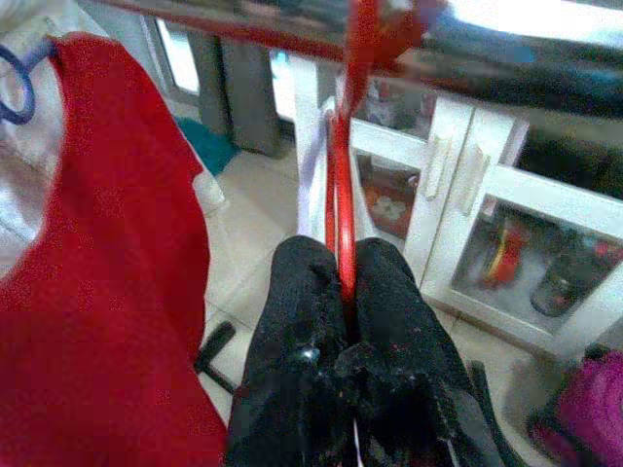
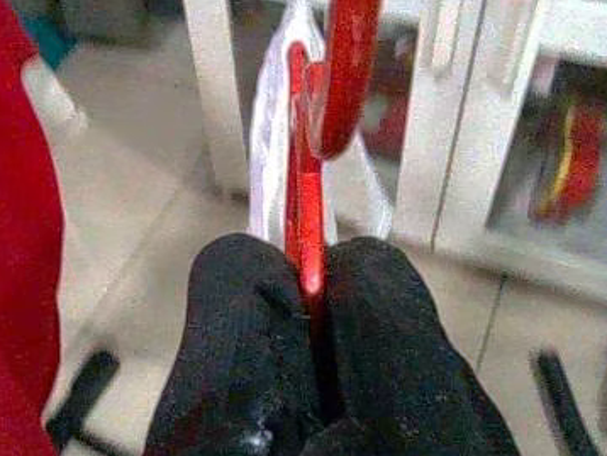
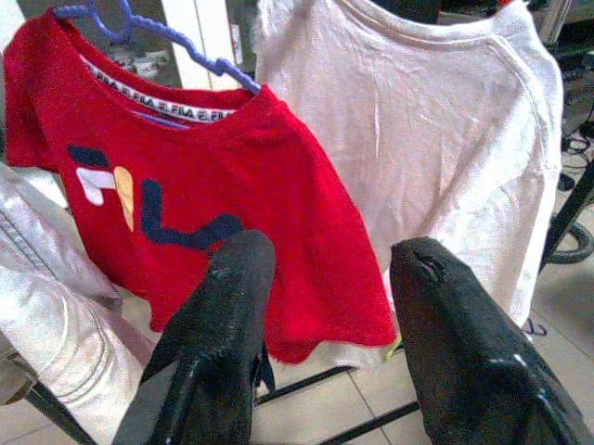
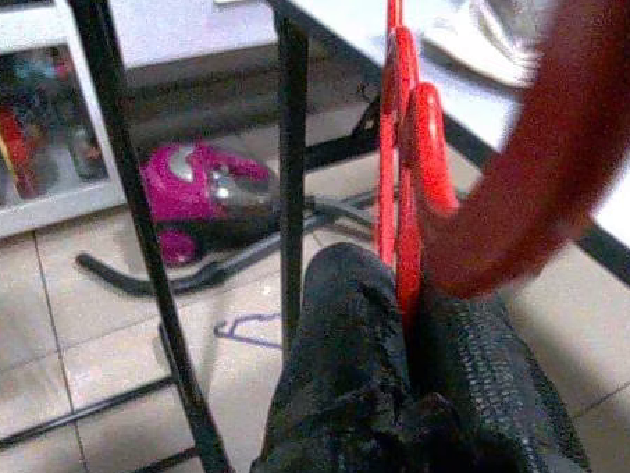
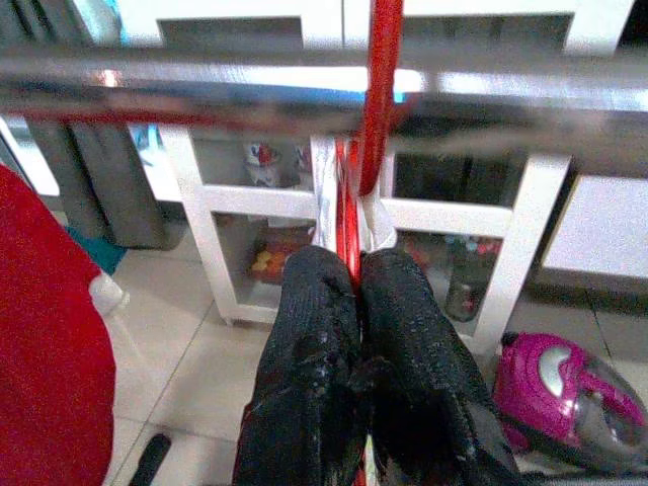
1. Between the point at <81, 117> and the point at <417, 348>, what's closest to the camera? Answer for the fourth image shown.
point at <417, 348>
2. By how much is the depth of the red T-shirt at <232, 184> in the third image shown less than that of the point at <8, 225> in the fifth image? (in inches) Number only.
2.6
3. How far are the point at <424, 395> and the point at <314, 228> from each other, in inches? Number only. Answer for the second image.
1.2
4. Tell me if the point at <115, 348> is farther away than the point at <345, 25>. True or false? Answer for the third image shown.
False.
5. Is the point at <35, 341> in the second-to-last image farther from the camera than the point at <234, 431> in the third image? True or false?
True.
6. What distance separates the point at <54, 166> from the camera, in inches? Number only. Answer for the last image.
44.8
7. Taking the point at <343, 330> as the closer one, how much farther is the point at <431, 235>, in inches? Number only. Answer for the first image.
33.1
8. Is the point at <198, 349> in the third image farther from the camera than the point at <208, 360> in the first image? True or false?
False.
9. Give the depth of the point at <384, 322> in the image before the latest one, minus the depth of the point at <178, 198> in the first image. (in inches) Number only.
-14.4
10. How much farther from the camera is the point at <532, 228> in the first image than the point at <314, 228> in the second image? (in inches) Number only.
29.0
